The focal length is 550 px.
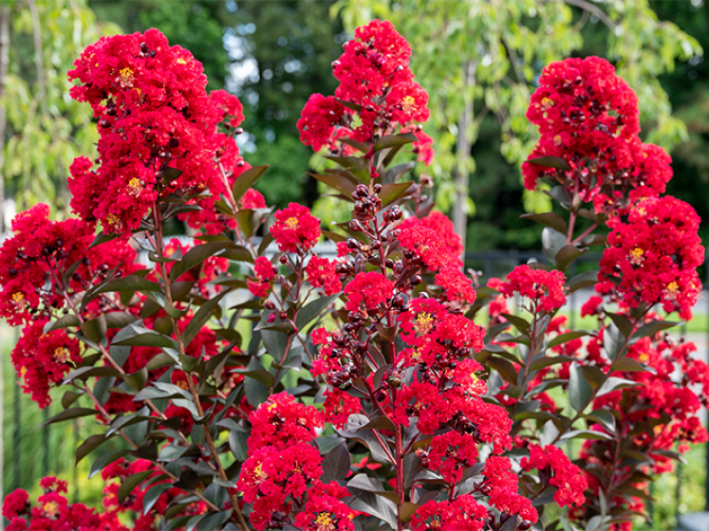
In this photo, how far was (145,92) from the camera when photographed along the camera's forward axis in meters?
1.02

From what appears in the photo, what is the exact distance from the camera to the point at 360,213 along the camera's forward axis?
2.95ft

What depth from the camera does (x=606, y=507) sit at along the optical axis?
1329 mm

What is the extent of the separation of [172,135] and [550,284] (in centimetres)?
80

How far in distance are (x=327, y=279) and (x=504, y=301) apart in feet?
1.90

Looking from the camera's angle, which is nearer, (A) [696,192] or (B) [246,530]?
(B) [246,530]

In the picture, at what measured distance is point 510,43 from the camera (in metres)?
3.35

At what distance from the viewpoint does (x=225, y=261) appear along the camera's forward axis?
135 centimetres

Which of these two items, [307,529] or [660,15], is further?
[660,15]

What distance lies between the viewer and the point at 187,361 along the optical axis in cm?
107

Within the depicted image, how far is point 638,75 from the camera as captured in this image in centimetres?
403

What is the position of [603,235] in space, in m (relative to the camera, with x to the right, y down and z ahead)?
(0.56, -0.07, 1.25)

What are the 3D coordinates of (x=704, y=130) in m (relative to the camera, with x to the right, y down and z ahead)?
(8.82, -3.41, 13.99)

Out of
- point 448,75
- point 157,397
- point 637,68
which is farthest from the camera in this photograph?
point 637,68

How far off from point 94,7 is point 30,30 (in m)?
12.3

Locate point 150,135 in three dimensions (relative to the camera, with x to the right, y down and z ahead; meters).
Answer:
(-0.37, -0.24, 0.99)

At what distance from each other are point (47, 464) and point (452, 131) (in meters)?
3.04

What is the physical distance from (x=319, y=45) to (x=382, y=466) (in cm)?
1561

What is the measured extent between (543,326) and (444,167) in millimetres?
2407

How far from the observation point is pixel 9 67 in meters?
2.98

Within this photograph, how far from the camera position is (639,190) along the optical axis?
131 centimetres

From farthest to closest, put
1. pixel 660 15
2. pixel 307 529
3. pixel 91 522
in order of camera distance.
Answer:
pixel 660 15
pixel 91 522
pixel 307 529

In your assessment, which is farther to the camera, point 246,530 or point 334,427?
point 246,530
